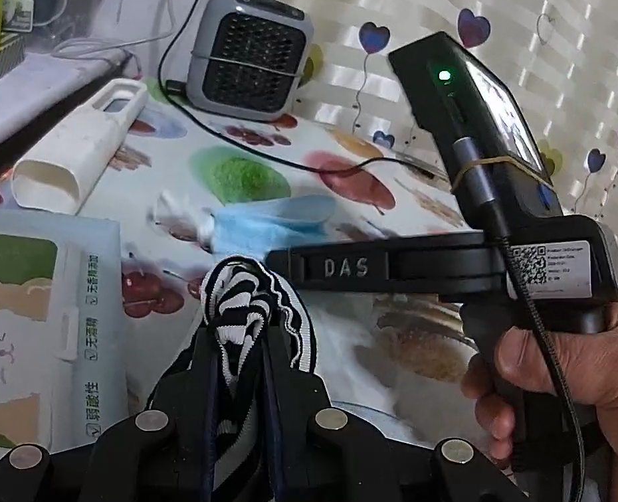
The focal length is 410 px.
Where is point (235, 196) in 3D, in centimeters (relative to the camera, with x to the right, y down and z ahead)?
(-5.4, -4.0, 29.8)

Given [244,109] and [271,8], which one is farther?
[244,109]

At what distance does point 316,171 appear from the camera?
1.255 feet

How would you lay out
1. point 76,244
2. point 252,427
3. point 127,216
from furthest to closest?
1. point 127,216
2. point 76,244
3. point 252,427

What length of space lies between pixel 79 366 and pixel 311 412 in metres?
0.063

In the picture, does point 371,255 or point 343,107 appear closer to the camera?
point 371,255

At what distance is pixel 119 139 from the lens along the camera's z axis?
10.95 inches

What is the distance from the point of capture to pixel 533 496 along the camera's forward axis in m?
0.127

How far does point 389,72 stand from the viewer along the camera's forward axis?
548 mm

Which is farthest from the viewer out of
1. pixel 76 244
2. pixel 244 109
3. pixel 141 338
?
pixel 244 109

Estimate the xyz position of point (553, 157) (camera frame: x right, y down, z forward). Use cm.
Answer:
(47.7, -16.8, 67.2)

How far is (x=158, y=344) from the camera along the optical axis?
17.8 cm

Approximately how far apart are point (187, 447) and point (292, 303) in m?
0.065

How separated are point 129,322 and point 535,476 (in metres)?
0.196

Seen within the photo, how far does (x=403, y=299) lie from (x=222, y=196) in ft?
0.487

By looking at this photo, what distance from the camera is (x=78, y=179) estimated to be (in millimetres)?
194

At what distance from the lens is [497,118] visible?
13.4 centimetres

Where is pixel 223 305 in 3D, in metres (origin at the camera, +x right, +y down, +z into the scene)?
(-0.024, 0.016, 0.116)

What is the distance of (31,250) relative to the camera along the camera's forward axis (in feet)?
0.368

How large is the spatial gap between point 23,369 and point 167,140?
28.4 centimetres

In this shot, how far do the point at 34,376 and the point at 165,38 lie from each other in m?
0.597

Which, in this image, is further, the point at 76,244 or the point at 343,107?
the point at 343,107

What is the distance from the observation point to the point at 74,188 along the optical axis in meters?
0.196
